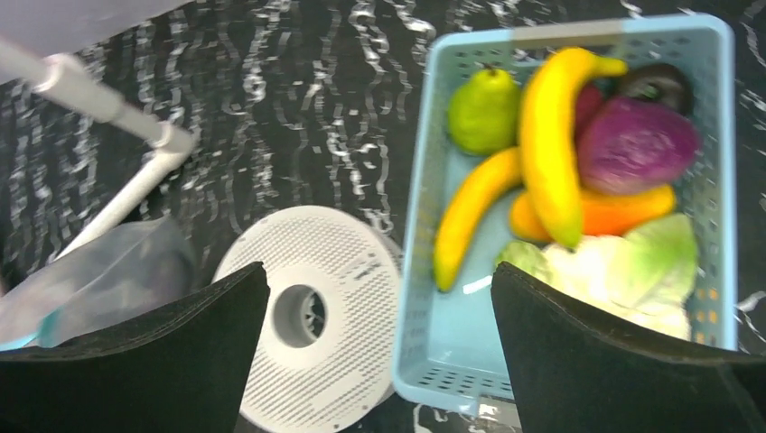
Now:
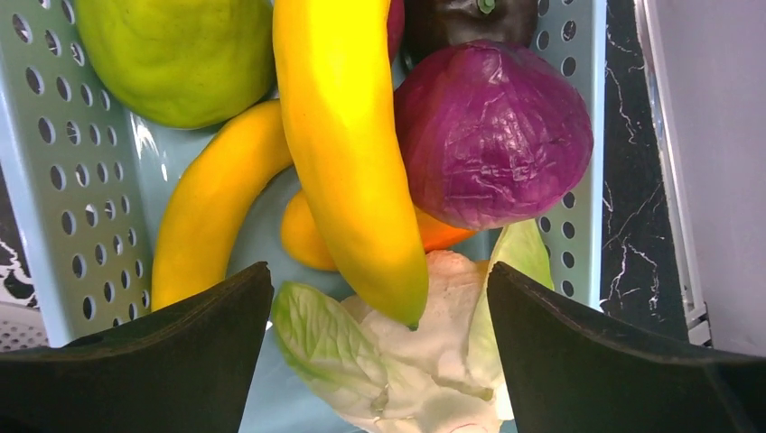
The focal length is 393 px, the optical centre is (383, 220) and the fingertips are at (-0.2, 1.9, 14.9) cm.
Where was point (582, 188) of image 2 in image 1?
[717, 192]
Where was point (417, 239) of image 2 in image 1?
[577, 192]
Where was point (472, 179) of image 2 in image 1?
[606, 154]
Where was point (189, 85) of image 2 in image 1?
[483, 128]
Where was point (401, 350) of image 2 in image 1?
[563, 267]
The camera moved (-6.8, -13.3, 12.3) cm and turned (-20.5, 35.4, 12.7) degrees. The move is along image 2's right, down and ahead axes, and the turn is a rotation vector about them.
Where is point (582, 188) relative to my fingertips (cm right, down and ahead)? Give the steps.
In image 1: (717, 192)
Lens distortion: small
With the camera's turn undone = (717, 192) rotated by (20.5, -35.4, -12.7) degrees = (406, 24)
Shift in x = 406 - 582 = -176 px
Pixels from centre = 406 - 383 = 23 px
Depth = (focal length * move right - pixels from centre * move ahead) / shift = (393 * (-6.8) - 23 * 12.3) / (-176) = (-2672.4 - 282.9) / (-176) = -2955.3 / (-176) = 16.8 cm
Right of the camera = (x - centre x) * depth / focal length = (582 - 383) * 16.8 / 393 = 8.5 cm
Down from the camera = (y - centre y) * depth / focal length = (188 - 220) * 16.8 / 393 = -1.4 cm
From the fingertips = (right, down, depth) - fingertips = (8.5, -1.4, 16.8) - (-0.2, 1.9, 14.9) = (8.7, -3.3, 1.9) cm
Between the fingers? no
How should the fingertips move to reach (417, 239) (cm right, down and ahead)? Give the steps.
In image 1: (577, 192)
Lens distortion: small
With the camera's turn undone = (577, 192) rotated by (20.5, -35.4, -12.7) degrees = (298, 30)
Shift in y = 30 - 239 = -209 px
Pixels from centre = 30 - 220 = -190 px
Depth = (focal length * move down - pixels from centre * move ahead) / shift = (393 * (-13.3) - (-190) * 12.3) / (-209) = (-5226.9 - (-2337)) / (-209) = -2889.9 / (-209) = 13.8 cm
Right of the camera = (x - centre x) * depth / focal length = (417 - 383) * 13.8 / 393 = 1.2 cm
Down from the camera = (y - centre y) * depth / focal length = (239 - 220) * 13.8 / 393 = 0.7 cm
From the fingertips = (right, down, depth) - fingertips = (1.2, 0.7, 13.8) - (-0.2, 1.9, 14.9) = (1.4, -1.2, -1.1) cm
Between the fingers? maybe
